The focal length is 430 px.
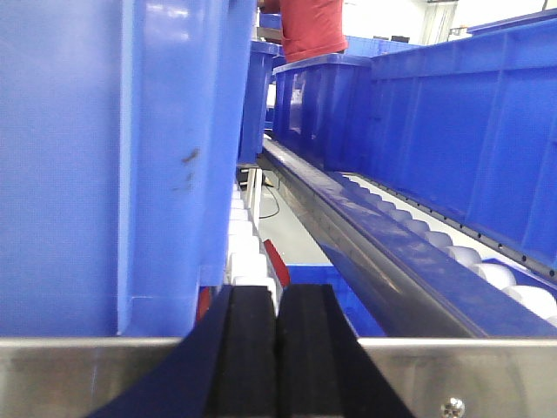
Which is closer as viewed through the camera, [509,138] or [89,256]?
[89,256]

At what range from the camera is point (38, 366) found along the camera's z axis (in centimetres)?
13.5

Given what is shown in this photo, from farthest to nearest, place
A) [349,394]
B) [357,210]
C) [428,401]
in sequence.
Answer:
[357,210] → [428,401] → [349,394]

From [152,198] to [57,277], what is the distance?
0.163ft

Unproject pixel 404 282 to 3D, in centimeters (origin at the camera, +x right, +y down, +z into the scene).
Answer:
(8.6, 5.8, 27.3)

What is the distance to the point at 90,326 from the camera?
0.602 feet

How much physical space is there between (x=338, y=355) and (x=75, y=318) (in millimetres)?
140

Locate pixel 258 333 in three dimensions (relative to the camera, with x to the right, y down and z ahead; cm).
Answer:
(-0.2, 3.0, 9.0)

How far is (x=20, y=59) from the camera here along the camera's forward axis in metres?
0.144

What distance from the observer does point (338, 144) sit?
0.644 meters

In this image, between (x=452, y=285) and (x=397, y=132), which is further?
(x=397, y=132)

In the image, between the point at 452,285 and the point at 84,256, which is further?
the point at 452,285

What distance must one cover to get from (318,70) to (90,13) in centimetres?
54.4

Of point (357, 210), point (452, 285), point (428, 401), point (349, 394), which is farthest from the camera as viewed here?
point (357, 210)

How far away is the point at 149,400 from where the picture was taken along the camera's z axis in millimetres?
67

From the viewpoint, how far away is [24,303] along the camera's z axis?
0.585ft

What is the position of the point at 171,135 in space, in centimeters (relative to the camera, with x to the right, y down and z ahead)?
(-3.7, -2.1, 16.5)

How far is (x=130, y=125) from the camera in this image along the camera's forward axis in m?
0.154

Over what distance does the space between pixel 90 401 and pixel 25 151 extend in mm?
90

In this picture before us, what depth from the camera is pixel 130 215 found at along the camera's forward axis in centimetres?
16.7

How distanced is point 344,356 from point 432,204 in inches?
15.16

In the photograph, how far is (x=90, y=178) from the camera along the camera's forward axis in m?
0.160

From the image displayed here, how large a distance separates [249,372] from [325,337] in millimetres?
17
